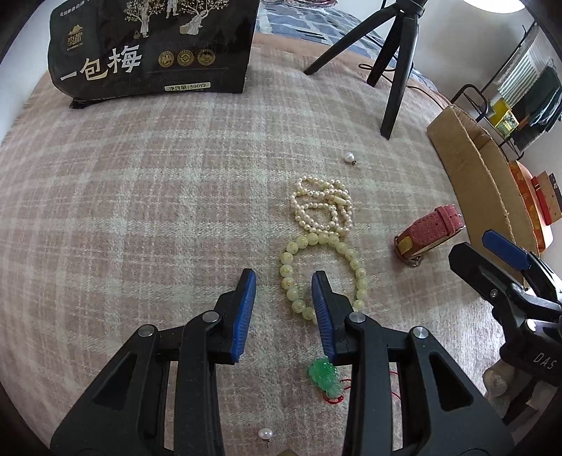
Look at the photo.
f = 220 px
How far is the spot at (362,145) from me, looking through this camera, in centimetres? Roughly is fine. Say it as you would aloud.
nineteen centimetres
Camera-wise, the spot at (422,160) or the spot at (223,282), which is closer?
the spot at (223,282)
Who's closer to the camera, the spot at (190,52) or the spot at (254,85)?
the spot at (190,52)
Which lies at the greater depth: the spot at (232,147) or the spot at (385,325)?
the spot at (232,147)
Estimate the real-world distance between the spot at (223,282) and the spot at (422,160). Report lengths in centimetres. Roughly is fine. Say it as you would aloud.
twenty-five centimetres
